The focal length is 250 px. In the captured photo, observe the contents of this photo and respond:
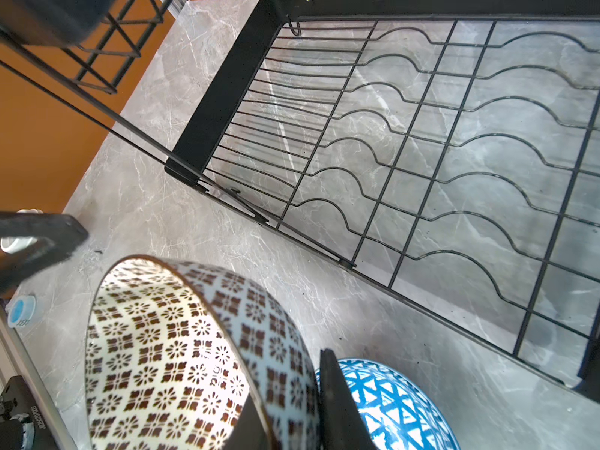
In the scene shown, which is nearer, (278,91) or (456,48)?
(456,48)

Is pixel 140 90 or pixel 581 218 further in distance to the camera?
pixel 140 90

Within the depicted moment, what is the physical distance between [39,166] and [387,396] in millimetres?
695

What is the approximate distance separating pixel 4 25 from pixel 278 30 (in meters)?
0.367

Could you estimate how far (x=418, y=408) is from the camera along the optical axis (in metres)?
0.151

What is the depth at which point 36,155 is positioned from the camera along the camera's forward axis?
49.3cm

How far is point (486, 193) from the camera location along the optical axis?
21.5 cm

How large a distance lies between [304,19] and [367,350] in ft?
1.324

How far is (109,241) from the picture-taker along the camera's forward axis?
429 mm

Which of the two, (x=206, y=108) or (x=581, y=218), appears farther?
(x=206, y=108)

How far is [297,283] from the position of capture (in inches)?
10.85

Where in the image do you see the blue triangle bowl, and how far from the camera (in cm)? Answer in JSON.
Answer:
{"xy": [388, 405], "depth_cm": 14.7}

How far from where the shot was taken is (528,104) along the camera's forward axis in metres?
0.213

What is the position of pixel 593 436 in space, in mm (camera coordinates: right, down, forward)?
(192, 129, 166)

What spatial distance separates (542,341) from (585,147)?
0.463 ft

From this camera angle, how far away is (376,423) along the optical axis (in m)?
0.140

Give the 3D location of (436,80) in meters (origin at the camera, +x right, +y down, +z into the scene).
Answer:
(0.139, -0.139, 0.251)

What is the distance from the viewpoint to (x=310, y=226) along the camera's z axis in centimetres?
28.4
